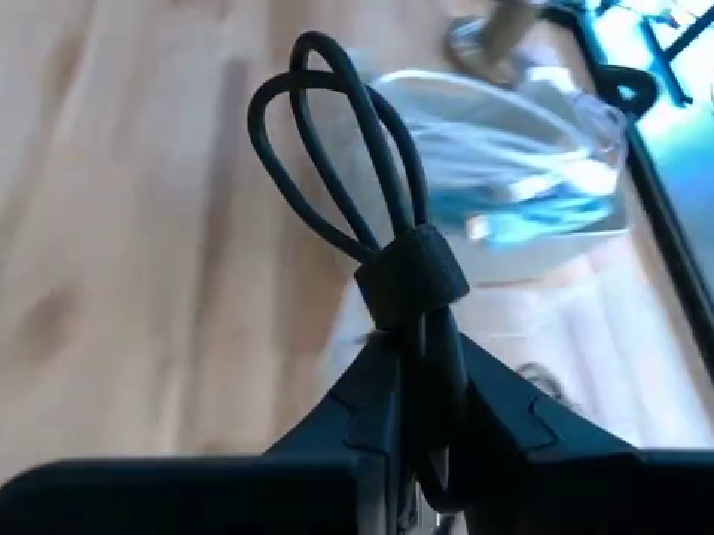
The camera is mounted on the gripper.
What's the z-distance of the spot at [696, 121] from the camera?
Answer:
2650 millimeters.
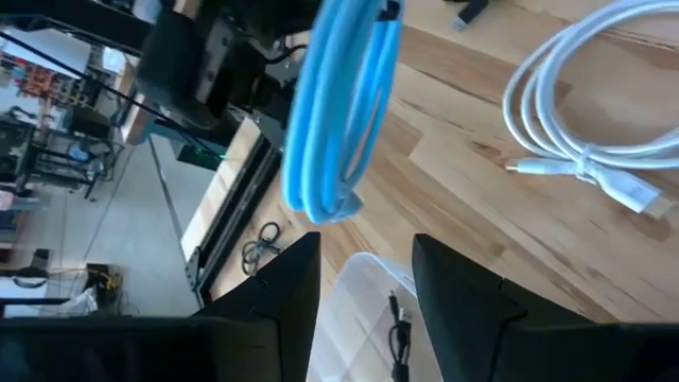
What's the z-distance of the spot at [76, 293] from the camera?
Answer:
3657 millimeters.
